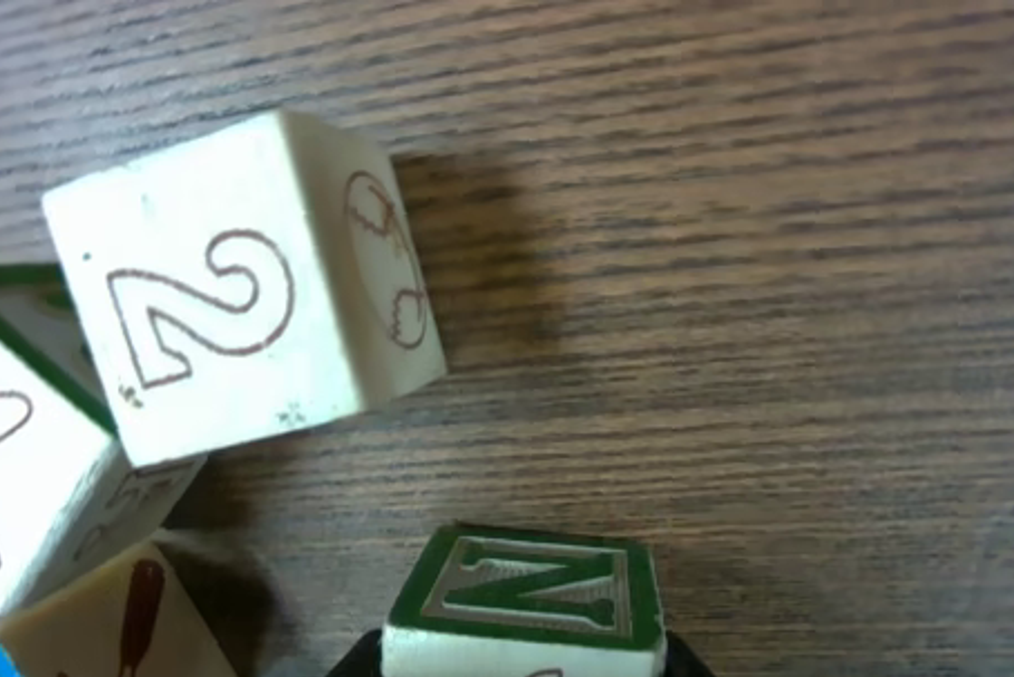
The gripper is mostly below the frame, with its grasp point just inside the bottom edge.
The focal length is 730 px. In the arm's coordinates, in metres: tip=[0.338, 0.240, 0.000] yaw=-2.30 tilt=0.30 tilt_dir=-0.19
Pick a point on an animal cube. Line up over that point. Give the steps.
Animal cube: at (521, 640)
Going straight down, the gripper lands at: (521, 666)
Gap right in the picture ≈ 0.003 m
Gap up in the picture ≈ 0.012 m
Picture right, in the arm's axes = (cos(yaw), sin(yaw)) = (cos(-2.30), sin(-2.30)) = (-0.666, -0.746)
Picture up, in the arm's axes = (-sin(yaw), cos(yaw)) = (0.746, -0.666)
Move = gap right · picture right + gap up · picture up = 0.003 · (-0.666, -0.746) + 0.012 · (0.746, -0.666) = (0.007, -0.010) m
Goal = tip + move = (0.338, 0.240) + (0.007, -0.010) = (0.345, 0.230) m
Length of the move = √(0.007² + (-0.010)²) = 0.012 m
Lined up already (within 0.02 m)? 0.012 < 0.02, so yes
